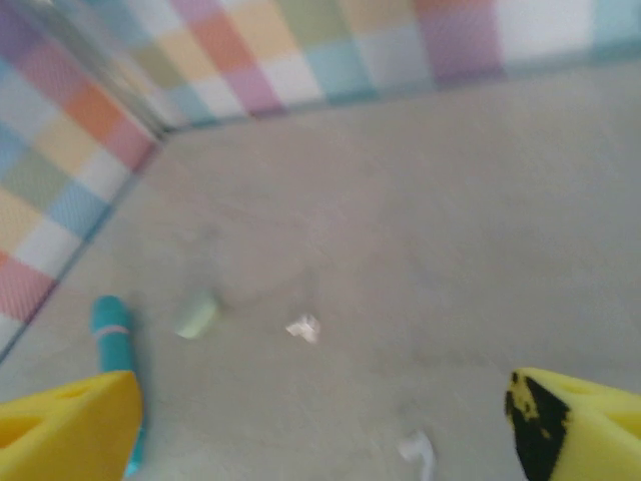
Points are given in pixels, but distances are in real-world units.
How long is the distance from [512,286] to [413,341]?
91 mm

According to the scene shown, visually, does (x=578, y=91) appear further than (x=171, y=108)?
No

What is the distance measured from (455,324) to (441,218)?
111 millimetres

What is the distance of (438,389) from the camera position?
0.296 meters

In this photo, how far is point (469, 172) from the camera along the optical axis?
400 mm

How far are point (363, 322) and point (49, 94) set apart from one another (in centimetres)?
71.2

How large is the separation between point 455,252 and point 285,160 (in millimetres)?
300

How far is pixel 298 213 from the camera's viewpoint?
19.17 inches

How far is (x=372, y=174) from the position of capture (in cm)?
46.7

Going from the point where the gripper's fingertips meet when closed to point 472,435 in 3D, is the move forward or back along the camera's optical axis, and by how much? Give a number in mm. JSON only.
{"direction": "forward", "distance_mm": 176}

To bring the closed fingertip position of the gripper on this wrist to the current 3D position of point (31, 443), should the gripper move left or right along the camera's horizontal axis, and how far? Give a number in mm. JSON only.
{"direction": "left", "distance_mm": 46}

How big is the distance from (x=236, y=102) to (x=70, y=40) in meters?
0.321

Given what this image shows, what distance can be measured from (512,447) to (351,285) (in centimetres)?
18.8

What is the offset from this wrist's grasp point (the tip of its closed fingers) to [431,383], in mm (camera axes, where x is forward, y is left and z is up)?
(208, -87, -73)

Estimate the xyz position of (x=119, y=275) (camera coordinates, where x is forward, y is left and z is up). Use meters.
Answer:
(0.604, 0.302, -0.051)

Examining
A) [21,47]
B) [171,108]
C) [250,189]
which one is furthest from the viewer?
[171,108]

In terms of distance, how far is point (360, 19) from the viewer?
1.631 ft

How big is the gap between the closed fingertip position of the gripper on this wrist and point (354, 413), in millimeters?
247

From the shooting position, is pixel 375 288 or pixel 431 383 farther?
pixel 375 288

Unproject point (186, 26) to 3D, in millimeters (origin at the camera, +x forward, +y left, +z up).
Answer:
(615, 203, 339)

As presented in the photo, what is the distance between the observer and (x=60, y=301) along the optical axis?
0.643 metres

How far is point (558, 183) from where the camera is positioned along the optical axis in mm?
346

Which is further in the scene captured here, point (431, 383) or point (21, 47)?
point (21, 47)

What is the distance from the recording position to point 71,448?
7.0 cm

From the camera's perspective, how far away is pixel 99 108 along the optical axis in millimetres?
774

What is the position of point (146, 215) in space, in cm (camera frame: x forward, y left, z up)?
(67.2, 29.0, 4.4)

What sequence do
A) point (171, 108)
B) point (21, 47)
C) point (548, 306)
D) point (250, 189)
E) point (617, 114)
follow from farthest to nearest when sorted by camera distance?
point (171, 108), point (21, 47), point (250, 189), point (617, 114), point (548, 306)
